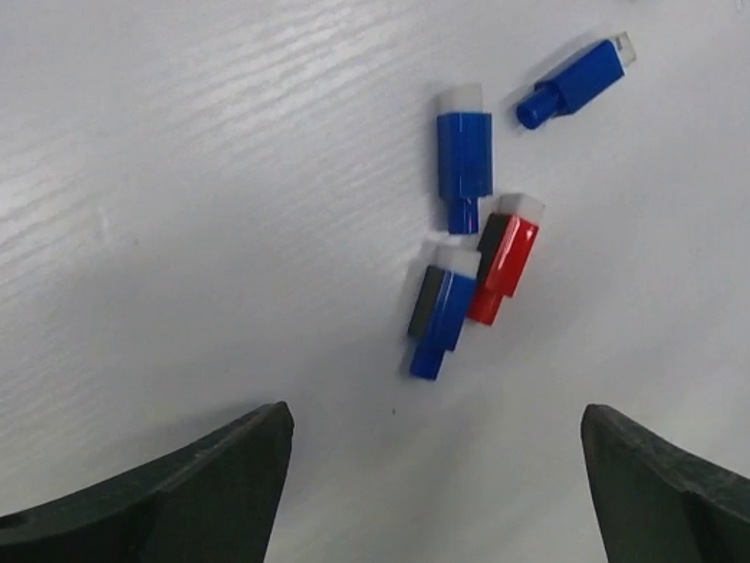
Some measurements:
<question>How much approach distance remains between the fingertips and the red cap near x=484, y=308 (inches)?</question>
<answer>Close to 1.5 inches.</answer>
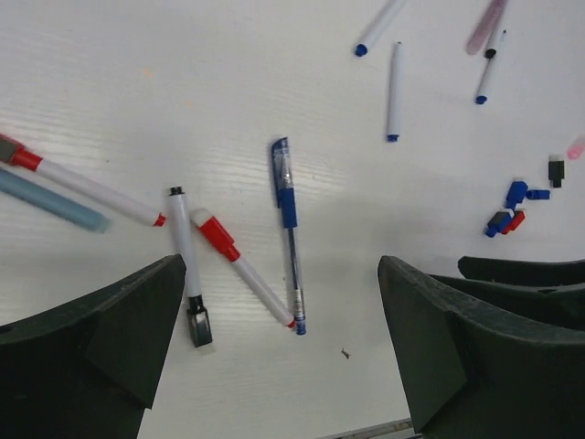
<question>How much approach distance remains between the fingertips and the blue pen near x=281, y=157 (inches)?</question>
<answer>Close to 4.6 inches.</answer>
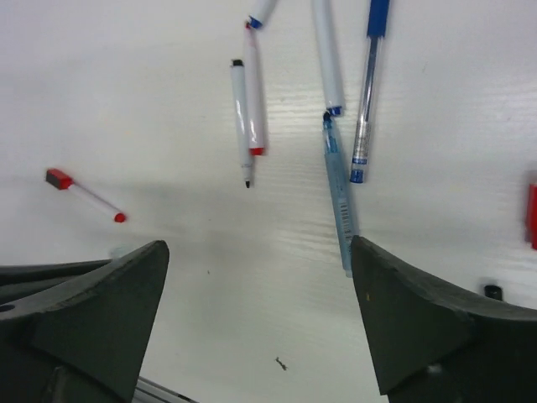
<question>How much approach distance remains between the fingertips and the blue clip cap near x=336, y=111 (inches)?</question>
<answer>Close to 3.8 inches.</answer>
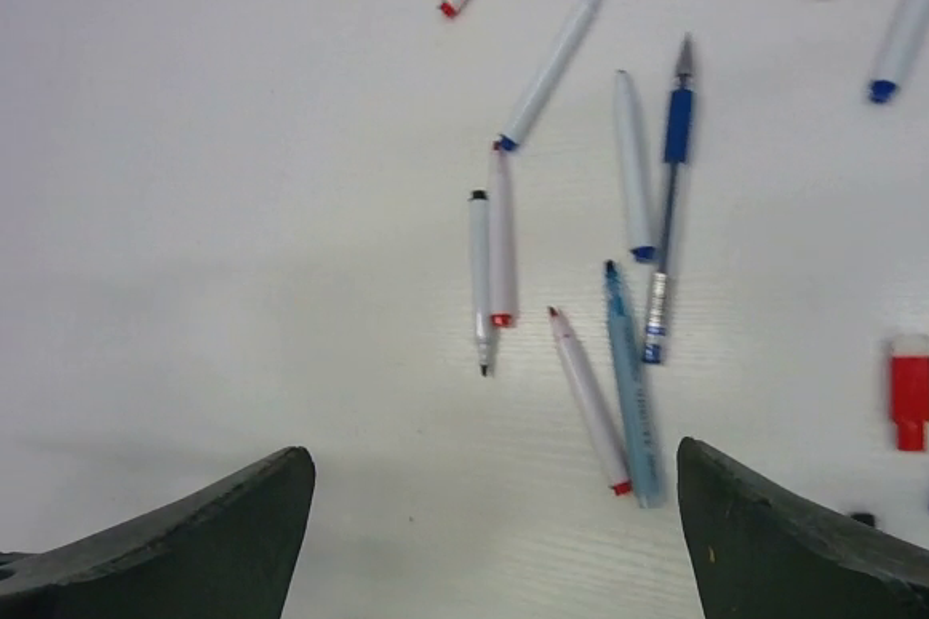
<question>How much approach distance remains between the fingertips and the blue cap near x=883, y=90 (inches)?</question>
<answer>Close to 5.7 inches.</answer>
